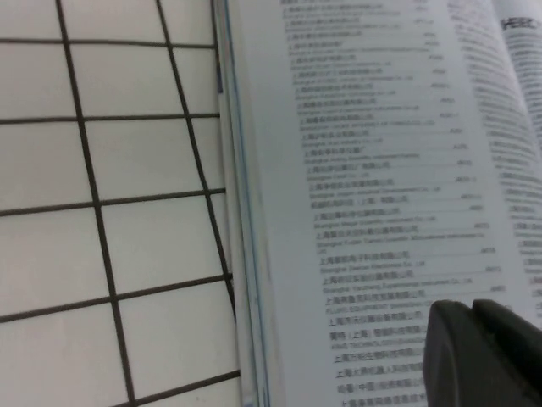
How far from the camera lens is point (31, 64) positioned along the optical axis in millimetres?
283

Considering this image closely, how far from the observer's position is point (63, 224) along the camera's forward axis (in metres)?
0.25

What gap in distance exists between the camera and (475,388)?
7.7 centimetres

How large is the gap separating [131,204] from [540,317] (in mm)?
209

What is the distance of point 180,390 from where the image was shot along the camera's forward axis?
0.797 feet

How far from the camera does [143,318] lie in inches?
9.84

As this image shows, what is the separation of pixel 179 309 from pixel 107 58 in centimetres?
15.5

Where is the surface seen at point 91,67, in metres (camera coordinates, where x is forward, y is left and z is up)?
(0.297, 0.101, 0.082)

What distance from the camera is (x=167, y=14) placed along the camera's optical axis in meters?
0.33

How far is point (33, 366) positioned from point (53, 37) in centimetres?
18.3

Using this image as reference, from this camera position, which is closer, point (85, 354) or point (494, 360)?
point (494, 360)

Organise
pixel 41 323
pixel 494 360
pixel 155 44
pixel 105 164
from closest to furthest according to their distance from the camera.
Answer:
pixel 494 360
pixel 41 323
pixel 105 164
pixel 155 44

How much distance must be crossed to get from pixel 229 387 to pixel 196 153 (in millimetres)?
131

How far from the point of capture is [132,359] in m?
0.24

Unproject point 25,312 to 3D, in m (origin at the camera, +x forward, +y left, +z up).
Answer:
(0.232, 0.109, -0.046)

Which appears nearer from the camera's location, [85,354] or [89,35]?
[85,354]

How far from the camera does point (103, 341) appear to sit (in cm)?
23.9

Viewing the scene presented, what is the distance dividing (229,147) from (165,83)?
2.24 inches

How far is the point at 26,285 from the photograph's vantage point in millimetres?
236

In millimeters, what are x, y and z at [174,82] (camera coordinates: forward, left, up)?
(315, 58, 78)

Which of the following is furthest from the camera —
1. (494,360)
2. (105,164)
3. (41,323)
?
(105,164)

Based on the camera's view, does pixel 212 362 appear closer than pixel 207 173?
Yes

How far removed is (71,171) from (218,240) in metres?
0.08
